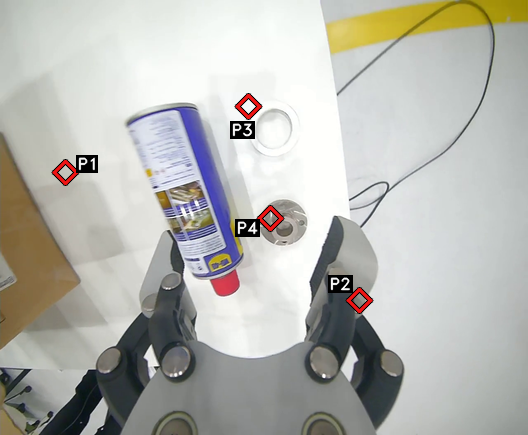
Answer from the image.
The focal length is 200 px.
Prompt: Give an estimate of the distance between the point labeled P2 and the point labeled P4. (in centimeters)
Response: 15.5 centimeters.

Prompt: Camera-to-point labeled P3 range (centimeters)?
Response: 20.1 centimeters.

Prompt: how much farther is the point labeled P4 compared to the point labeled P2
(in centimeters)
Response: 14.8 centimeters.

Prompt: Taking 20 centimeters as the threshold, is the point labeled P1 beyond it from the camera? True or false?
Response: True.

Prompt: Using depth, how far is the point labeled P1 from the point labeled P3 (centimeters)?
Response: 24.8 centimeters.

